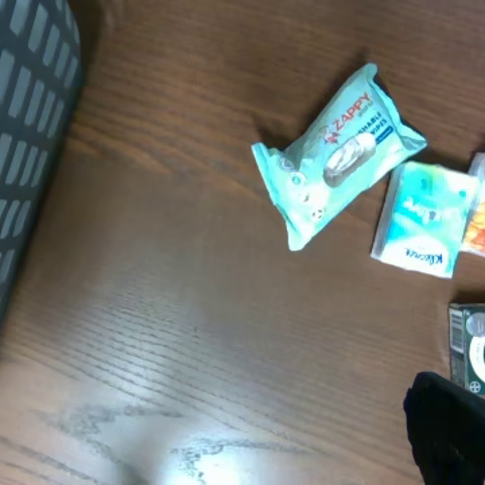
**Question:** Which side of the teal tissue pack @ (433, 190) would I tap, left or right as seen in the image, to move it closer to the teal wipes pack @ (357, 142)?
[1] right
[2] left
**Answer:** [1]

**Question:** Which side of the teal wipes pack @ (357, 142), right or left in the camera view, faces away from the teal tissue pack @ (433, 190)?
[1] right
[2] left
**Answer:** [2]

